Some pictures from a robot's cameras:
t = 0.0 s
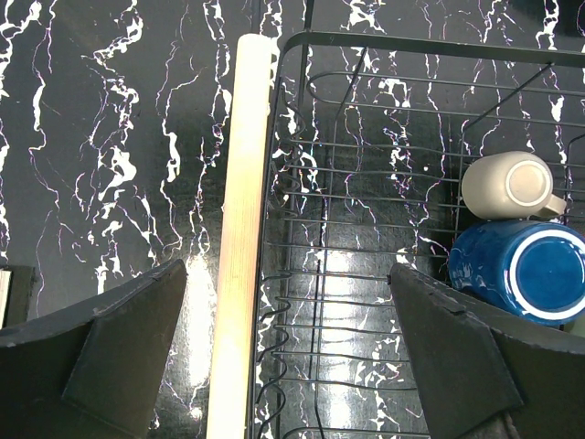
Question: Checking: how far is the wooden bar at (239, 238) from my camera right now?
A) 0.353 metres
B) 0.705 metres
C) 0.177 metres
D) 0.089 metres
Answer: C

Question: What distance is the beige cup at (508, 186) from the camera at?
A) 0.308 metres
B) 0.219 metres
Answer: A

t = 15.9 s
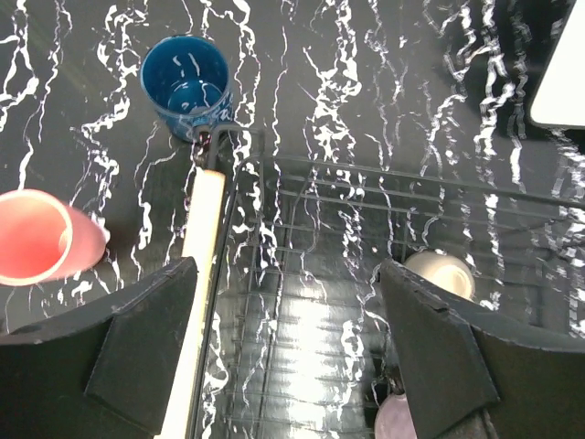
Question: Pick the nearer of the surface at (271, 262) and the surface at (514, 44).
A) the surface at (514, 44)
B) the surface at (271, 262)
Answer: B

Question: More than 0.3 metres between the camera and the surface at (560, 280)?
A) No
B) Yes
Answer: B

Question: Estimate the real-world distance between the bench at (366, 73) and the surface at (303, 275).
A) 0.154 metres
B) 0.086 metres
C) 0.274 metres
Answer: C

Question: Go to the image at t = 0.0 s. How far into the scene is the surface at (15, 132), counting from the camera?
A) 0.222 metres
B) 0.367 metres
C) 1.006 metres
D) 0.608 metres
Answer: B

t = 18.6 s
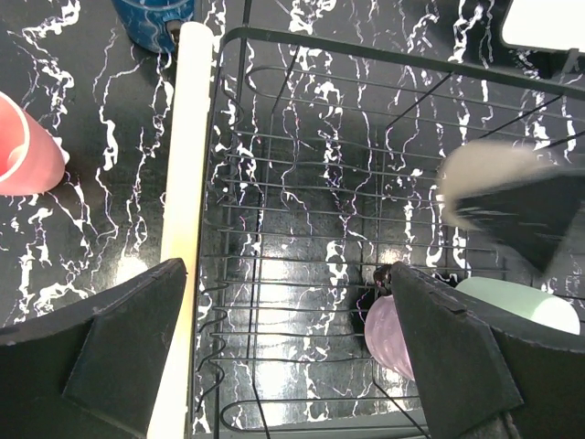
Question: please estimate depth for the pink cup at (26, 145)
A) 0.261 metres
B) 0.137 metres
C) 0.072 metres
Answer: A

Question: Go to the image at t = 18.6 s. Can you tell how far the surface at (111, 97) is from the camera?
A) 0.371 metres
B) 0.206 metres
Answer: A

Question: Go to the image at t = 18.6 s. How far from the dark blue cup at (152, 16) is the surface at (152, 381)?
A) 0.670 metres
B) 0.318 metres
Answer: B

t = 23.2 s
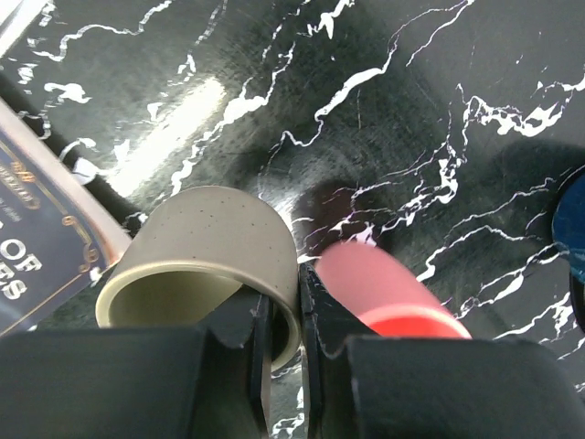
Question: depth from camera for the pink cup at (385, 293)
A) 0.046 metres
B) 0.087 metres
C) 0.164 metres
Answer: C

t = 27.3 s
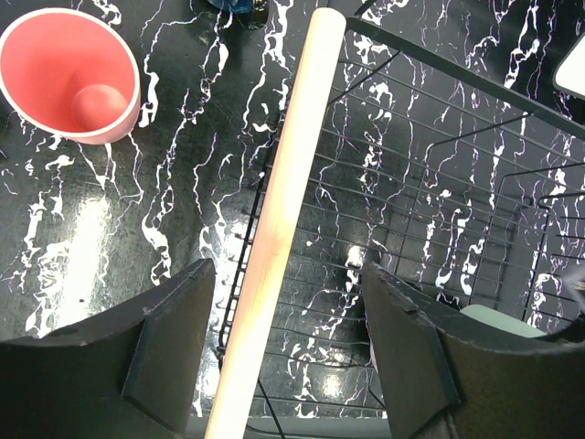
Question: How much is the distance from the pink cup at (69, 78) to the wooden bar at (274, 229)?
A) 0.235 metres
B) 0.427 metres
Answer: A

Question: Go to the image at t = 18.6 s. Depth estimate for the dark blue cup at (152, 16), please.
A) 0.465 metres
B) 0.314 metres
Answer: B

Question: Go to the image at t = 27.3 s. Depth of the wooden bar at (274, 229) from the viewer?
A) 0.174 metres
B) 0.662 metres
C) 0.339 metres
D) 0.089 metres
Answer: A

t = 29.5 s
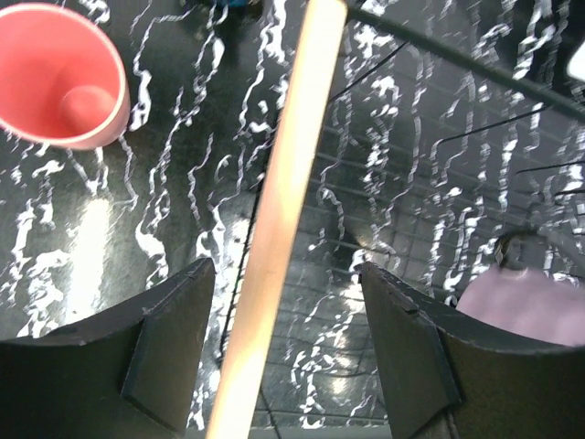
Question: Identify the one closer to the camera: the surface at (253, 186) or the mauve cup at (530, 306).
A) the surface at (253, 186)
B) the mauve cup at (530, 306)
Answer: B

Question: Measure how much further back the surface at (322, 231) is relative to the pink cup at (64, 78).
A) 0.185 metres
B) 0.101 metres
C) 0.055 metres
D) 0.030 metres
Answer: B

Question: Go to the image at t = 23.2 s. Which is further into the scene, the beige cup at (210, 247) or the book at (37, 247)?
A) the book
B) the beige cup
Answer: A

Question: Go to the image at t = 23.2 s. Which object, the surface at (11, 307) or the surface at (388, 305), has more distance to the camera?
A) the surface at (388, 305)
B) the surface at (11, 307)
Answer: B

